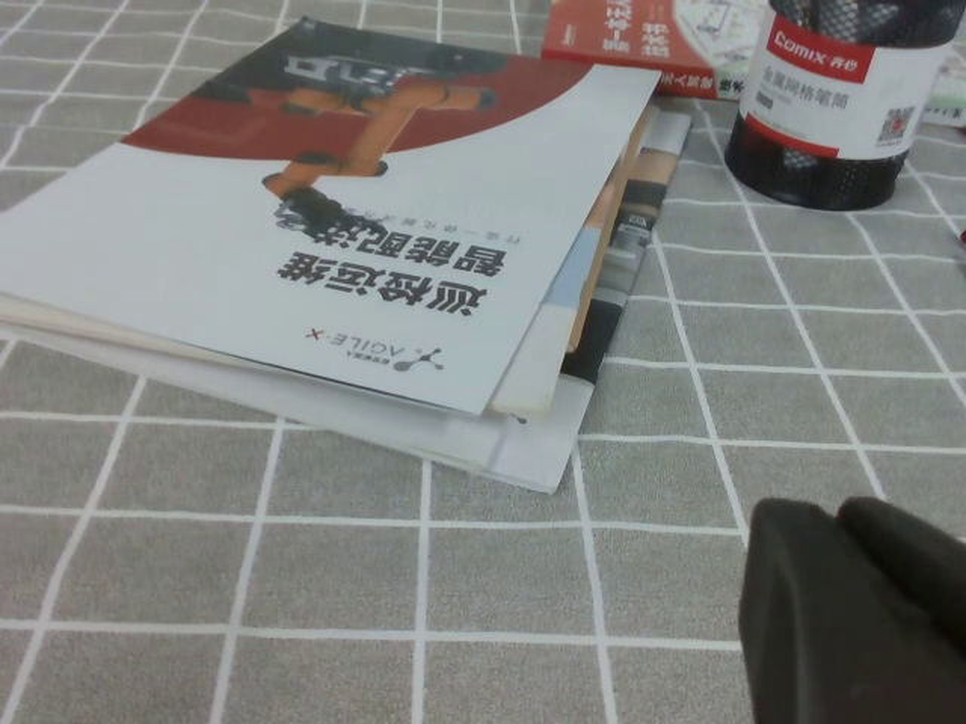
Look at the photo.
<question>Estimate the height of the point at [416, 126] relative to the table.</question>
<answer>1.5 cm.</answer>
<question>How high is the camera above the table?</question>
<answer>21.5 cm.</answer>
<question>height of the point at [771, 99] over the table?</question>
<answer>4.2 cm.</answer>
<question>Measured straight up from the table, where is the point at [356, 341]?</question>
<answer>1.8 cm.</answer>
